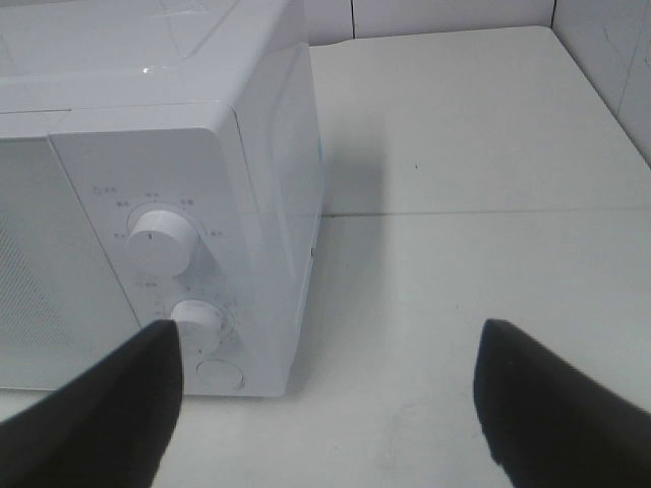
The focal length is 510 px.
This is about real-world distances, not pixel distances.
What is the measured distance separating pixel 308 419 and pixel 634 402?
25.1cm

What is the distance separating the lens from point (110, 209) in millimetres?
301

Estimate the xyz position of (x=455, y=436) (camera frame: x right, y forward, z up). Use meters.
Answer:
(0.097, 0.384, -0.160)

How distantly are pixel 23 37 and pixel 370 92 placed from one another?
57.6cm

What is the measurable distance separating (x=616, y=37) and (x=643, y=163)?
0.20 m

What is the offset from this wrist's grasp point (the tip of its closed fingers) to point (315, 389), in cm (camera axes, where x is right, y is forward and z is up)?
(-0.9, 30.7, -10.8)

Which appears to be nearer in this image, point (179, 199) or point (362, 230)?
point (179, 199)

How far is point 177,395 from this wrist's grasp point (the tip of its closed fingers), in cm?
3.7

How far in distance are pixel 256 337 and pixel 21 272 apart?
0.16m

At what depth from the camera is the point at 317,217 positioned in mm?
579

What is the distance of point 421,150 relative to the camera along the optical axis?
0.72 metres

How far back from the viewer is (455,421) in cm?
39.3

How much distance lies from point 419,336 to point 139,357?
1.289 feet

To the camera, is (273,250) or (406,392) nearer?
(273,250)

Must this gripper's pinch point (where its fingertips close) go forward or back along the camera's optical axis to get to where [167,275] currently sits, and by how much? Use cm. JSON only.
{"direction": "forward", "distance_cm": 18.8}

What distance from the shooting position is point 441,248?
55.3 centimetres

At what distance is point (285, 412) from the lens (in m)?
0.41

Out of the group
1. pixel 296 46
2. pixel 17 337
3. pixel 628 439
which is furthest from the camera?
pixel 296 46

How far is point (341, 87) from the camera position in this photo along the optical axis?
3.025 feet

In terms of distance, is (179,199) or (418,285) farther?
(418,285)

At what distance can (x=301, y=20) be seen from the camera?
51.7 centimetres

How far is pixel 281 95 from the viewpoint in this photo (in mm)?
412

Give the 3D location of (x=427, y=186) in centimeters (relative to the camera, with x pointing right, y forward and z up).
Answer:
(13.0, 64.8, 4.8)

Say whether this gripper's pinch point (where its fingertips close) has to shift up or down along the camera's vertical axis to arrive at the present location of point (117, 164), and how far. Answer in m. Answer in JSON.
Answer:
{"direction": "up", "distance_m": 0.064}

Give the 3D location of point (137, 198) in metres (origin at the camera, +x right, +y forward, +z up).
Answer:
(-0.109, 0.294, 0.015)

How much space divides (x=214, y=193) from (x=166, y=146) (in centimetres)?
3.6

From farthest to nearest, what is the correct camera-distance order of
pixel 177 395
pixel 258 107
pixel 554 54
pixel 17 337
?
pixel 554 54 → pixel 17 337 → pixel 258 107 → pixel 177 395
